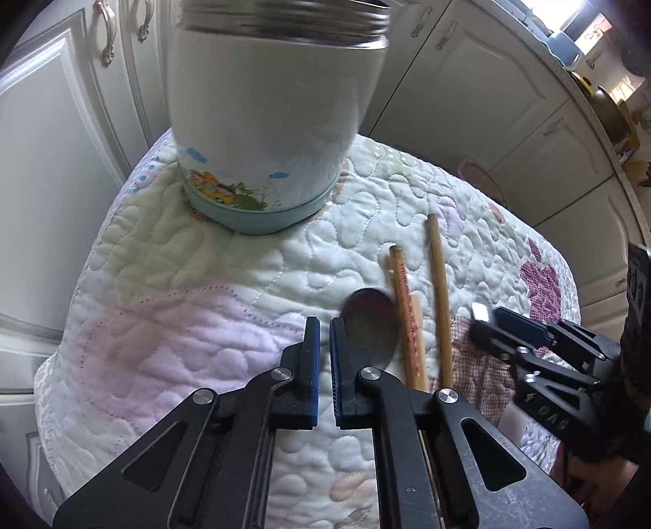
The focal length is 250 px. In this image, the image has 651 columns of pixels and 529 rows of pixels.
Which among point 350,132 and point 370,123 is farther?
point 370,123

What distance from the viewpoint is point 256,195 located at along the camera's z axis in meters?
0.111

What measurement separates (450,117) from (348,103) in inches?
29.78

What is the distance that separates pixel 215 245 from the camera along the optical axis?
0.136m

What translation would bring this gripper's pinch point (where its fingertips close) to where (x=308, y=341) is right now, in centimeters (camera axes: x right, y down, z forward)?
(-0.5, -0.4, -3.1)

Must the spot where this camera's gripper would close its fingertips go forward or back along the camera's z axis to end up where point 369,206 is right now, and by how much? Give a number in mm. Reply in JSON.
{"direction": "forward", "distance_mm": 41}

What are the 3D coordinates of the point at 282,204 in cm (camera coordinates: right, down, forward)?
(-2.0, -3.1, 12.4)

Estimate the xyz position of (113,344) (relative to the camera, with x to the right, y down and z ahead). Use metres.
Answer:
(-0.114, 0.043, 0.097)

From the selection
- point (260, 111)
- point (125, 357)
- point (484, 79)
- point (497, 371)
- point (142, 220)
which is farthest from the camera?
point (484, 79)

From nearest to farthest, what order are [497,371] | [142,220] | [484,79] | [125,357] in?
[125,357]
[142,220]
[497,371]
[484,79]

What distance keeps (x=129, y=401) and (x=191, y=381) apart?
0.042 meters

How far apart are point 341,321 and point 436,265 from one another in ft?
0.298

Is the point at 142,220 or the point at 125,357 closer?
the point at 125,357

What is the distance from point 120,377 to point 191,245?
88 mm

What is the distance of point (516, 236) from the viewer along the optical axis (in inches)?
8.40

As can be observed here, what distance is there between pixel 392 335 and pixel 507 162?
0.920 metres

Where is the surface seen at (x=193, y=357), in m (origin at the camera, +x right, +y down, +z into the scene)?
(-0.066, 0.046, 0.111)

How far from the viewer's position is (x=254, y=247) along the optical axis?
0.463 ft

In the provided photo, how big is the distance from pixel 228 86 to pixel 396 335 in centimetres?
14.6

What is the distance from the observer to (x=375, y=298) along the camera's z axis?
5.63 inches

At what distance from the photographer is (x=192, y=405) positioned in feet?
0.193

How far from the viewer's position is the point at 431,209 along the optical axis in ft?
0.612

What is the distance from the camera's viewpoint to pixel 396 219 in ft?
0.573

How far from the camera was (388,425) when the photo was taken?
0.055m

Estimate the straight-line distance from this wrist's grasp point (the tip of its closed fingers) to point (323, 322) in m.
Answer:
0.007

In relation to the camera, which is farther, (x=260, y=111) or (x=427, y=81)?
(x=427, y=81)

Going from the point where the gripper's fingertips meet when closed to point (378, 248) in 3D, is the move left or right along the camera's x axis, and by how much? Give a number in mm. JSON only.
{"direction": "right", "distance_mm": 37}
